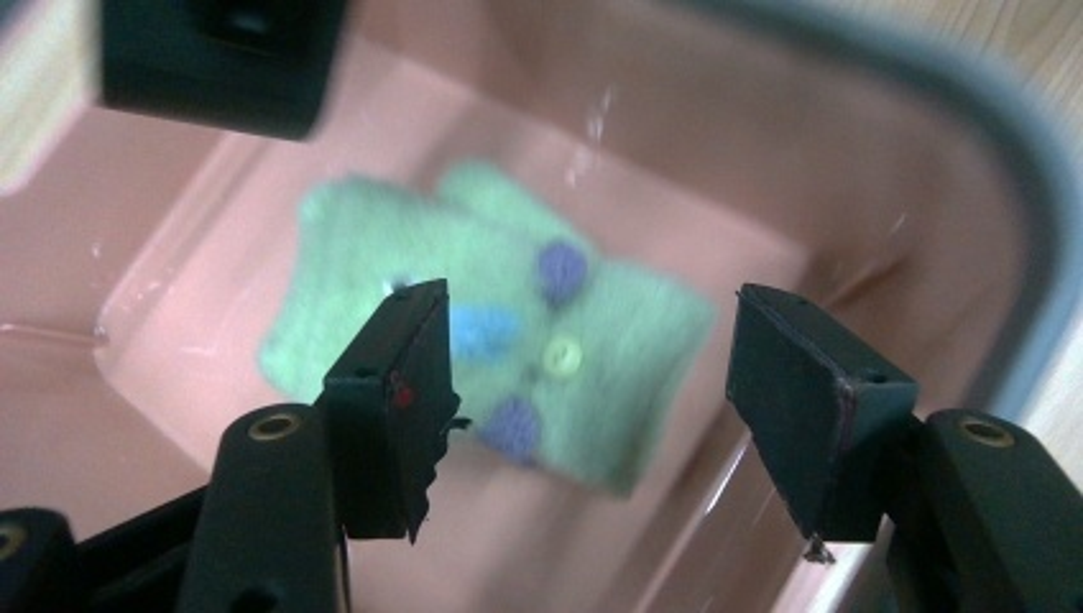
Check the length of the small purple button at pixel column 563, row 261. Use cm. Roughly is fine. Leave out the unit. Answer: 2
Would you say the small purple button at pixel column 563, row 261 is wider than 3 centimetres? Answer: Nope.
